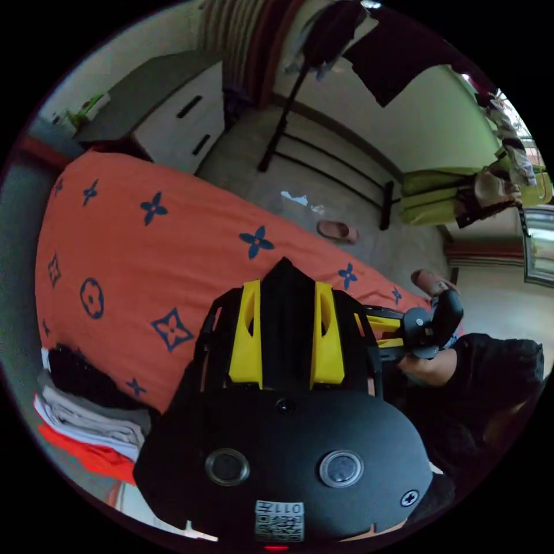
Query: Where along the depth axis is the spot at pixel (416, 264), counting from the camera? Reply in plain English.
Result: Its depth is about 164.2 cm.
Query: Tell me how far into the scene the spot at pixel (246, 254) sits, measured from the camera. Reply in plain English.
Result: The camera is 33.4 cm from the spot at pixel (246, 254).
Query: How long would a straight line from the spot at pixel (416, 264) to the spot at pixel (266, 157) be? Reply in plain English.
Result: Approximately 209.6 cm.
Query: Find the real distance, not the image one, between the spot at pixel (246, 254) and the spot at pixel (148, 315). Reply in plain English.
Result: Just about 27.2 cm.
